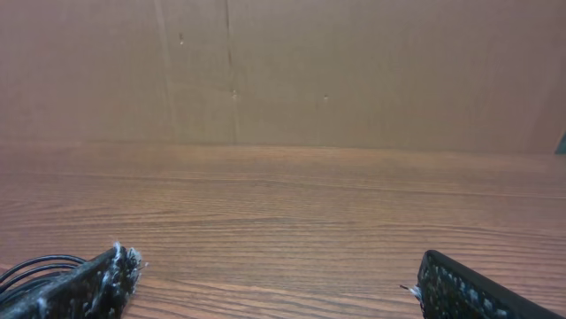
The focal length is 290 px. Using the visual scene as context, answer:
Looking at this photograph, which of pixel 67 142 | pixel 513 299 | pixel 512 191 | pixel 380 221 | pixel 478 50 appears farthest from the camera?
pixel 67 142

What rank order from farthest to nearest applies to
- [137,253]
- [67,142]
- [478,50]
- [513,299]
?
1. [67,142]
2. [478,50]
3. [137,253]
4. [513,299]

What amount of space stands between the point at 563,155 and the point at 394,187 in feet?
1.297

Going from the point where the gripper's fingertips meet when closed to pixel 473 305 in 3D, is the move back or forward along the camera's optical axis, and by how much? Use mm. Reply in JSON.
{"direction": "back", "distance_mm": 24}

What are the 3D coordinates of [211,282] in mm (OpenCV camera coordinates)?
(-75, 136, 313)

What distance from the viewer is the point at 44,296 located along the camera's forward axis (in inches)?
2.38

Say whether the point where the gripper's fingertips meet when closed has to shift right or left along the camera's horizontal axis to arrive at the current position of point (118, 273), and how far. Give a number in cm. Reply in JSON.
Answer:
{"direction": "left", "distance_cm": 4.8}

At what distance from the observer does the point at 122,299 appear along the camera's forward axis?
0.087 meters

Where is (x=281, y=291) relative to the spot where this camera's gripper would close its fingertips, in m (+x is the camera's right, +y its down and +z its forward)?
(0.002, 0.105, 0.206)

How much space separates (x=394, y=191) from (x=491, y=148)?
30.0 centimetres

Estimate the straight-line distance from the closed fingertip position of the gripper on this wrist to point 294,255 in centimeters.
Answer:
26.5

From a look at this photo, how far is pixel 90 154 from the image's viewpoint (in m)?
0.618

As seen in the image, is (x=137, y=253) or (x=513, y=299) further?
(x=137, y=253)

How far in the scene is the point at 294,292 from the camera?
29.9 cm

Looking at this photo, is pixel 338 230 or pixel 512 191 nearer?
pixel 338 230

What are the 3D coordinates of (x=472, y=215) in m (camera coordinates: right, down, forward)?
(0.275, 0.082, 0.407)

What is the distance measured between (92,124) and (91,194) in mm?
279

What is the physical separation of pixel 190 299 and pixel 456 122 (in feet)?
1.911

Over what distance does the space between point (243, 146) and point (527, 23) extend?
1.882ft

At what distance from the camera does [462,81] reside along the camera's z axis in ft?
1.806

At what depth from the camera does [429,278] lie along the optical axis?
0.295 feet

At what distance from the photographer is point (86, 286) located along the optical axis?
7.0 cm

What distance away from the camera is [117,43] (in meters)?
0.590

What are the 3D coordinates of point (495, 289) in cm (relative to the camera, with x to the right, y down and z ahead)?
(5.2, 3.2, 6.8)

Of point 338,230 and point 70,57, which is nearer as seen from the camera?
point 338,230

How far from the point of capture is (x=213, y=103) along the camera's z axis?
624 millimetres

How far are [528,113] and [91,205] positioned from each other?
812 mm
